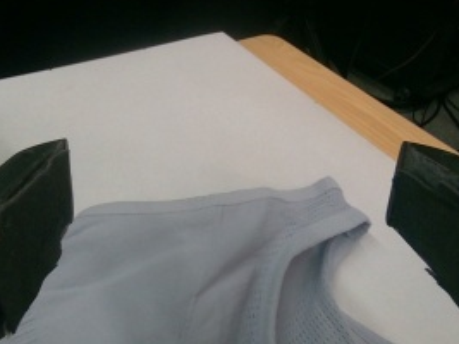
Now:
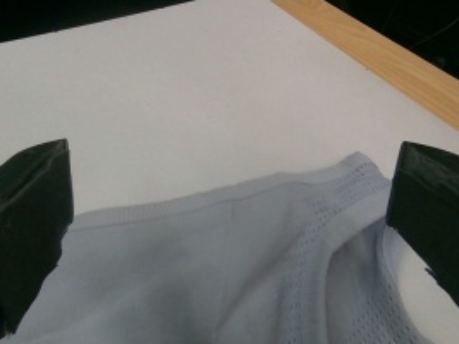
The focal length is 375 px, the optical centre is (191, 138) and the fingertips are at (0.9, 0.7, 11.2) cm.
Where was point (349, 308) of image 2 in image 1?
[294, 300]
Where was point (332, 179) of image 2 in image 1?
[305, 199]
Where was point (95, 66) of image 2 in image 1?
[86, 100]
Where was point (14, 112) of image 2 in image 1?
[15, 139]
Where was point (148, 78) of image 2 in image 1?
[132, 110]
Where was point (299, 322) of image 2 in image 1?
[260, 303]
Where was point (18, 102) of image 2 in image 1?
[18, 131]
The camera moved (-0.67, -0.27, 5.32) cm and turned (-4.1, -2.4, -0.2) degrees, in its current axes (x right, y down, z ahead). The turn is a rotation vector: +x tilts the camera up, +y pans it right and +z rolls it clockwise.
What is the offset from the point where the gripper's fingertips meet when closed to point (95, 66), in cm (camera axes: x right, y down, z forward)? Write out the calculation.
Match in image 1: (86, 100)
Lens distortion: small
With the camera's turn undone = (86, 100) rotated by (4.1, 2.4, 0.2) degrees = (102, 73)
Disparity in x = 102 - 95 = 7 px, too small to triangulate
Depth ≈ 35.1 cm
Right of the camera = (x - centre x) * depth / focal length = (95 - 191) * 35.1 / 375 = -9.0 cm
Down from the camera = (y - centre y) * depth / focal length = (66 - 138) * 35.1 / 375 = -6.7 cm
From the fingertips = (right, down, depth) - fingertips = (-9.0, -6.7, 35.1) - (0.9, 0.7, 11.2) = (-9.9, -7.4, 23.9) cm
Between the fingers? no
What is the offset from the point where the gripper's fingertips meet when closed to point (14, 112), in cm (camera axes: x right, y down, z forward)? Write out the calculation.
Match in image 1: (15, 139)
Lens distortion: small
With the camera's turn undone = (15, 139) rotated by (4.1, 2.4, 0.2) degrees = (33, 112)
Disparity in x = 33 - 14 = 19 px
Pixels from centre = 33 - 191 = -158 px
Depth = (focal length * move right - pixels from centre * move ahead) / disparity = (375 * (-0.67) - (-158) * 5.32) / 19 = (-251.25 - (-840.56)) / 19 = 589.31 / 19 = 31.0 cm
Right of the camera = (x - centre x) * depth / focal length = (14 - 191) * 31.0 / 375 = -14.6 cm
Down from the camera = (y - centre y) * depth / focal length = (112 - 138) * 31.0 / 375 = -2.1 cm
From the fingertips = (right, down, depth) - fingertips = (-14.6, -2.1, 31.0) - (0.9, 0.7, 11.2) = (-15.5, -2.8, 19.8) cm
Between the fingers? no
